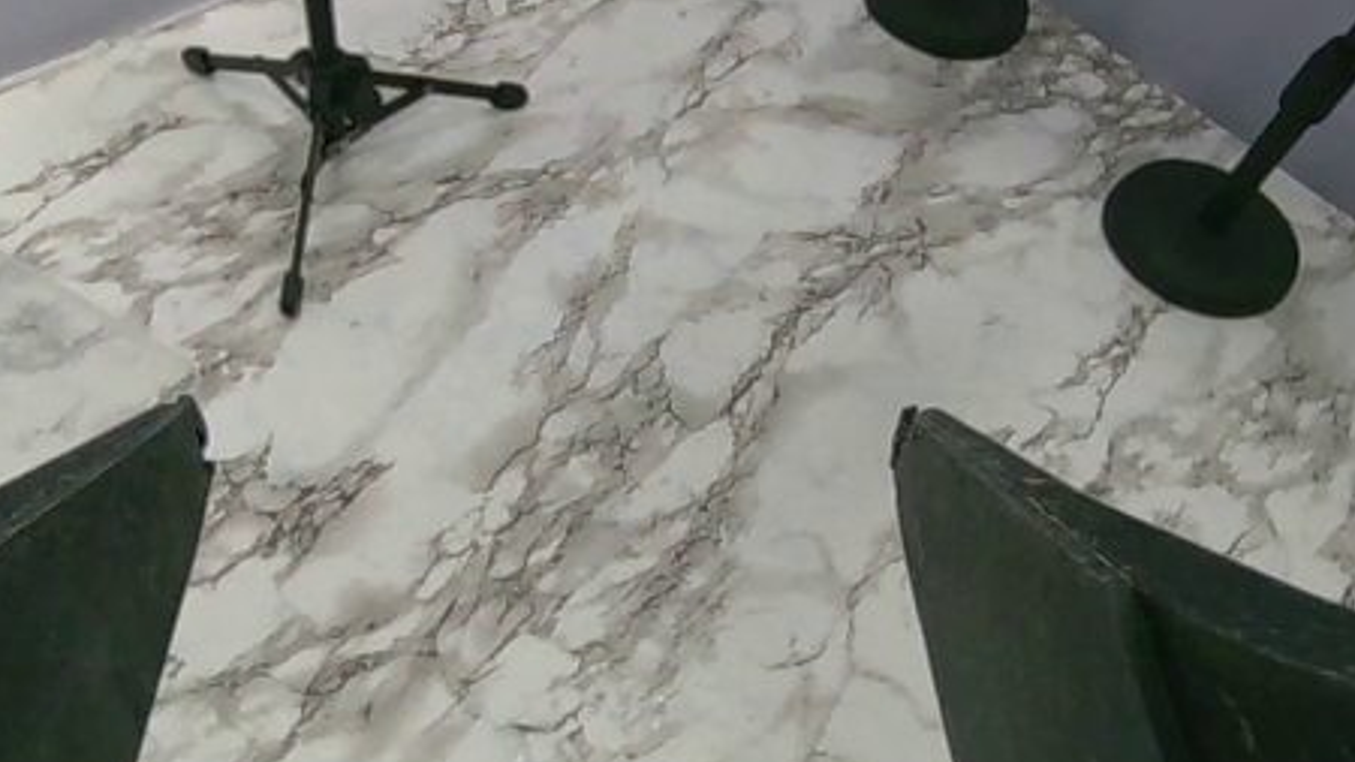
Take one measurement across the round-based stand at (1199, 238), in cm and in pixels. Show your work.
Physical size ≈ 10.7 cm
Opposite edges: (1115, 190), (1287, 289)
Size in pixels = √((1287 − 1115)² + (289 − 190)²) = 198 px
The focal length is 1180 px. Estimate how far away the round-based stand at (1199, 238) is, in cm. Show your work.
Distance = focal length × physical size ÷ size in pixels = 1180 × 10.7 ÷ 198 = 63.8 cm
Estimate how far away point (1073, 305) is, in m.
0.646
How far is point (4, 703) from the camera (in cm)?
10.1
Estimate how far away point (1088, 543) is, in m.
0.097
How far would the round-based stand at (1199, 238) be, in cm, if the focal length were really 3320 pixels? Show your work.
Distance = focal length × physical size ÷ size in pixels = 3320 × 10.7 ÷ 198 = 179.4 cm
